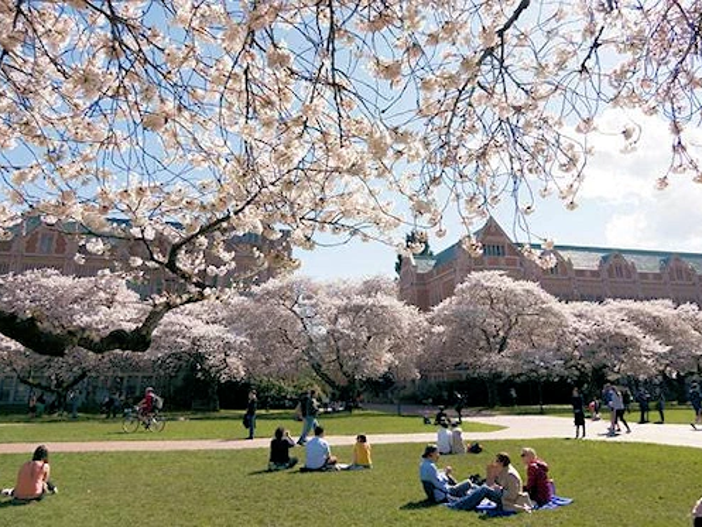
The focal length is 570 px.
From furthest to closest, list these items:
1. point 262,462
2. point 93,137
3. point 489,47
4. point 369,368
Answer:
point 369,368 → point 262,462 → point 93,137 → point 489,47

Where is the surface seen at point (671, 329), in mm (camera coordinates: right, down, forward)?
(26198, 5428, 45313)

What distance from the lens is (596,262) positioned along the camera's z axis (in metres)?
70.5

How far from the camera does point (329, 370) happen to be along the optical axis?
42.8 meters

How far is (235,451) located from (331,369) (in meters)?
26.9

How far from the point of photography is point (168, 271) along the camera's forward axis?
6439 mm

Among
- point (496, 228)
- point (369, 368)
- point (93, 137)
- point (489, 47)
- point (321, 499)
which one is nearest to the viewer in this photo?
point (489, 47)

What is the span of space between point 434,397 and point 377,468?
3883cm

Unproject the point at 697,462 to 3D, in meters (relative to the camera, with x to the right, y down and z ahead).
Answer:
(7.35, 4.23, 11.75)

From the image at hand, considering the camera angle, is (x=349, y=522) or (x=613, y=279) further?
(x=613, y=279)

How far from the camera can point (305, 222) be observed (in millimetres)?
6155

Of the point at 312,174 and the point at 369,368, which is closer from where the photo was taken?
the point at 312,174

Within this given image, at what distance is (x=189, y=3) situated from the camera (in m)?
4.55

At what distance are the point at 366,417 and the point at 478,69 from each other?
2767cm

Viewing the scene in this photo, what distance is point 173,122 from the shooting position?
503 centimetres

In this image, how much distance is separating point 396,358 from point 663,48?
4154 centimetres

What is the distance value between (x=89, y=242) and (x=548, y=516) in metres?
7.29

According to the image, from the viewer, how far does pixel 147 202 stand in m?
6.21

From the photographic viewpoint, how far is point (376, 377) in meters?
42.9

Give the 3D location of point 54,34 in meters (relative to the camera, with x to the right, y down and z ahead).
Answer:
(-2.62, -2.03, 5.12)

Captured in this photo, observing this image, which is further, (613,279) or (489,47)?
(613,279)

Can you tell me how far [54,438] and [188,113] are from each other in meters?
17.8

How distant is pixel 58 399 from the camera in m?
36.3
